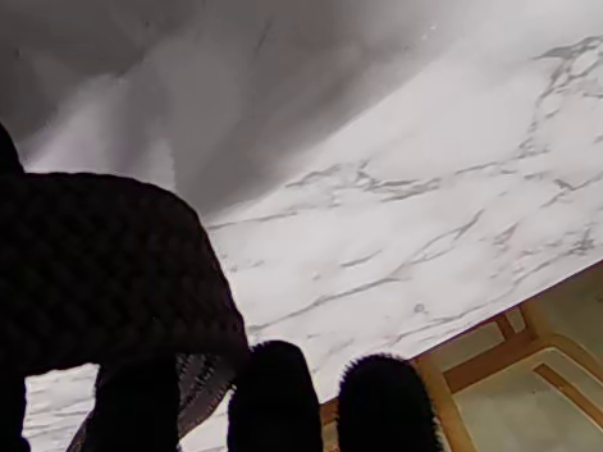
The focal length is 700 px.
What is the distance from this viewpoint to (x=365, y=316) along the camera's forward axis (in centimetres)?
34.5

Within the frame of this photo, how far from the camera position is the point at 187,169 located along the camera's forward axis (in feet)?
0.53

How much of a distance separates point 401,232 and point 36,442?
0.18 m

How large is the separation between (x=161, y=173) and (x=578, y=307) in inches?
24.60

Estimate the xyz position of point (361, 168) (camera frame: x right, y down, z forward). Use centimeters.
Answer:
(1.5, -1.6, 20.3)

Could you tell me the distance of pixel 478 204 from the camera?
0.27 m

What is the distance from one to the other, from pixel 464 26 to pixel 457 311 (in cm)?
26.9

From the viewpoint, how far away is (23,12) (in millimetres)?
99

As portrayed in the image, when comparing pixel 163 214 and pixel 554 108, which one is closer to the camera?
pixel 163 214

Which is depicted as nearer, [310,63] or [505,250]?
[310,63]

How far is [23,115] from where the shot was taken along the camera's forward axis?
0.12 metres

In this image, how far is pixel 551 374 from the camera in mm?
691

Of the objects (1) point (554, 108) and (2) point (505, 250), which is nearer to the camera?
(1) point (554, 108)

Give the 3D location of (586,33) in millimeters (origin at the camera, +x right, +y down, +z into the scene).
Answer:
(67, -47, 194)

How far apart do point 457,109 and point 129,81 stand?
0.10 meters

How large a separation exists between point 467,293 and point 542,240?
0.05 meters

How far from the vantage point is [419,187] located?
233 millimetres

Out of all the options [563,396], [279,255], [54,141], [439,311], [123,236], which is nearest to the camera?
[123,236]

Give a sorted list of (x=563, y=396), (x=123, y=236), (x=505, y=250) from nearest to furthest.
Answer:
(x=123, y=236), (x=505, y=250), (x=563, y=396)

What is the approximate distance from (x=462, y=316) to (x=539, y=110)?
0.744 ft

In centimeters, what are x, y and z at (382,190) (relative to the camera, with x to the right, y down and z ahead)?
(2.2, -1.1, 22.3)

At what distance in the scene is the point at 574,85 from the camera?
0.720ft

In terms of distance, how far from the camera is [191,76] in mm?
132
